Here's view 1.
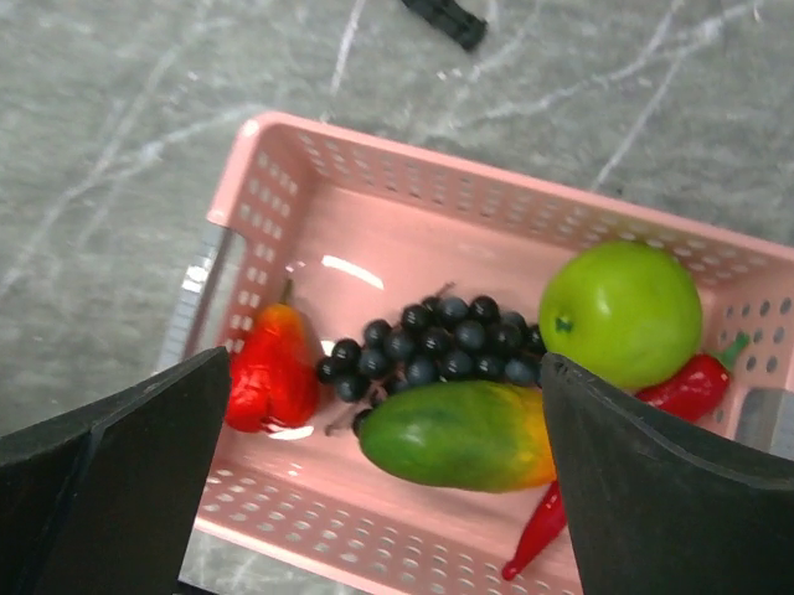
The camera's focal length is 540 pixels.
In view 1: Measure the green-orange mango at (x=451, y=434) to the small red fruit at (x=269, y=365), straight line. around 10.5cm
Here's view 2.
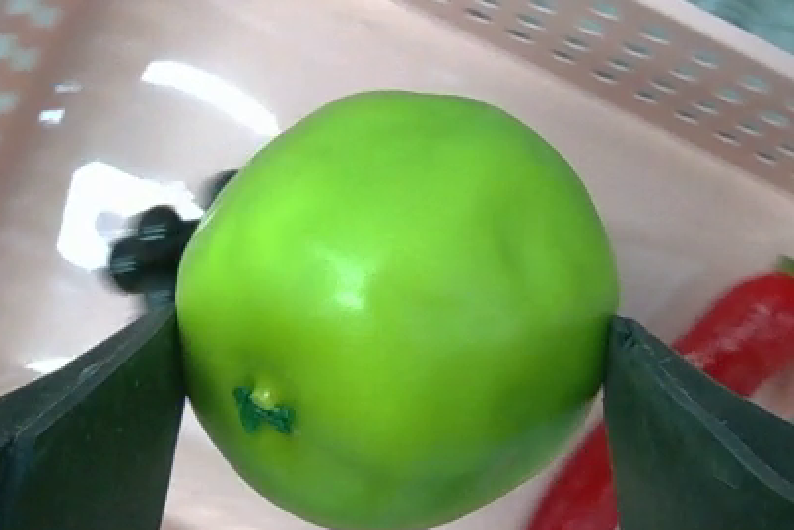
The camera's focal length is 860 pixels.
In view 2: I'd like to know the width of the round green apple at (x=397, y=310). around 7.4cm
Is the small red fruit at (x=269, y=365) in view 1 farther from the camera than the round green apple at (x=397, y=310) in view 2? yes
